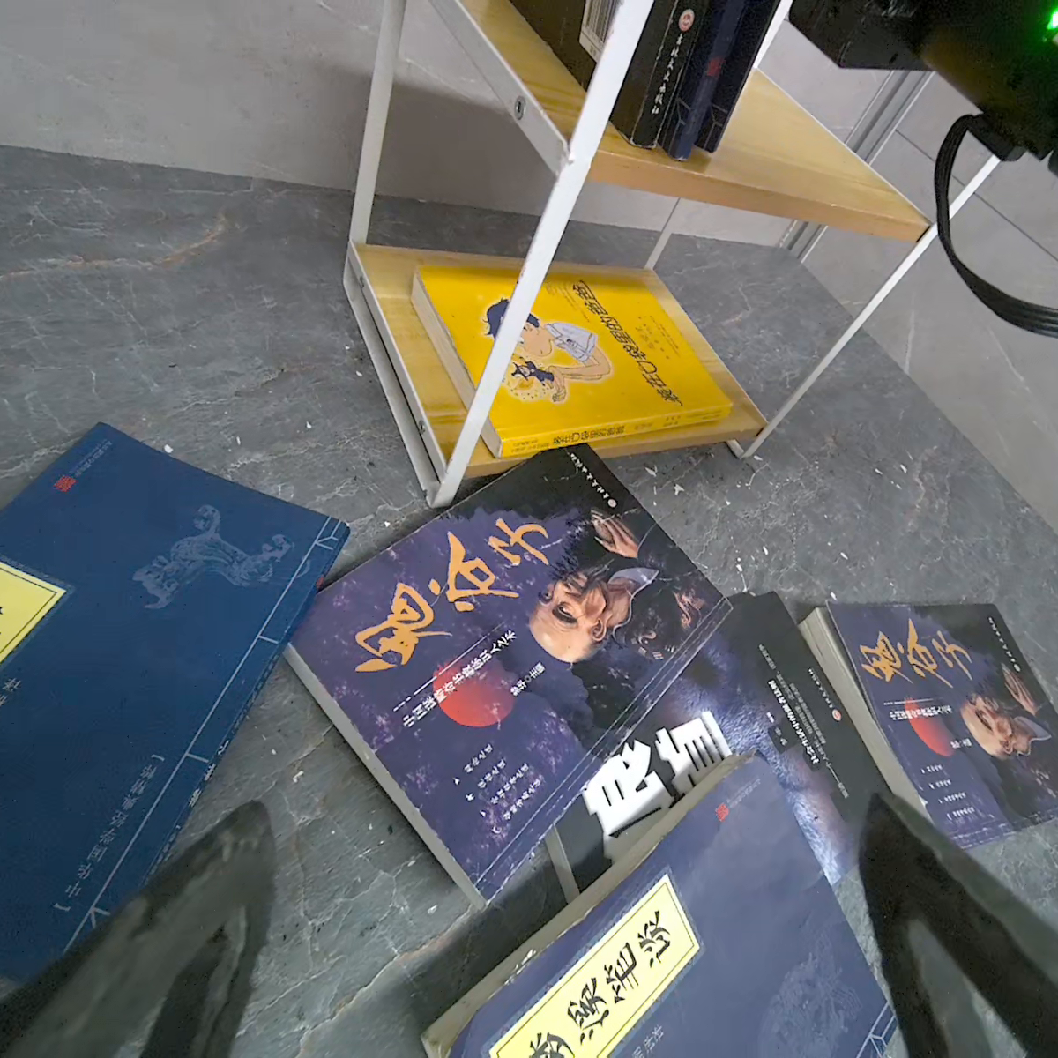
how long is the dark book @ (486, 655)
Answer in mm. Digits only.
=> 207
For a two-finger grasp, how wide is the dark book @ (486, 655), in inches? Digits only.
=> 5.7
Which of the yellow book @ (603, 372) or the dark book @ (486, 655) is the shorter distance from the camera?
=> dark book
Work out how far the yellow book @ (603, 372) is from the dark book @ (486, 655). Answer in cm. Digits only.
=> 21.6
